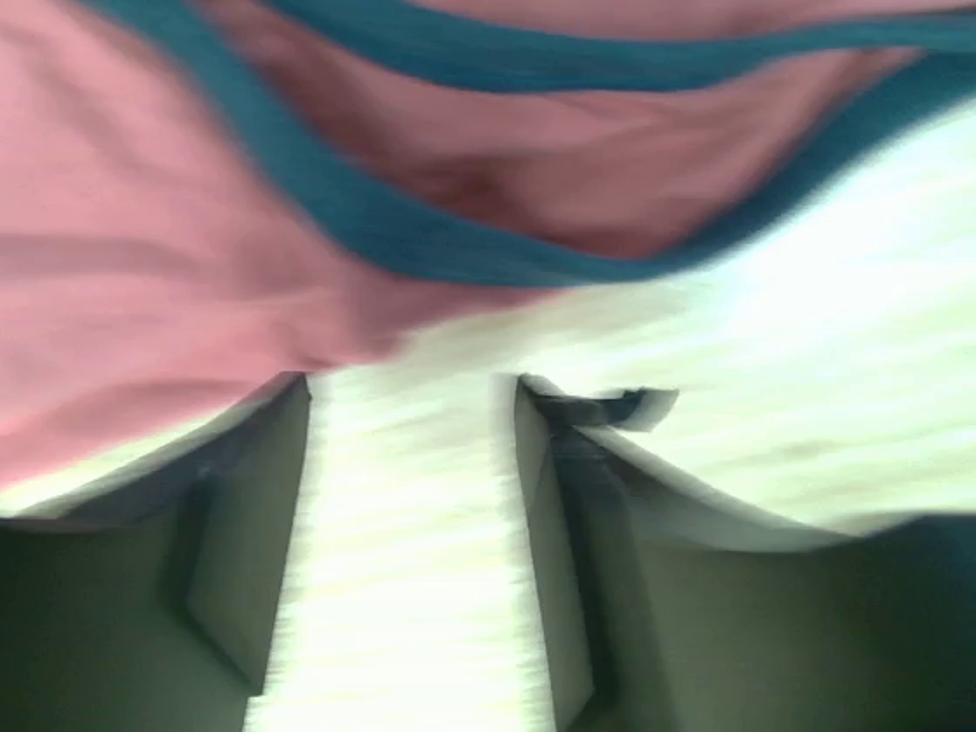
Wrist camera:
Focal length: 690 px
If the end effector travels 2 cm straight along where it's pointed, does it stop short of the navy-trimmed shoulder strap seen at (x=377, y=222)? Yes
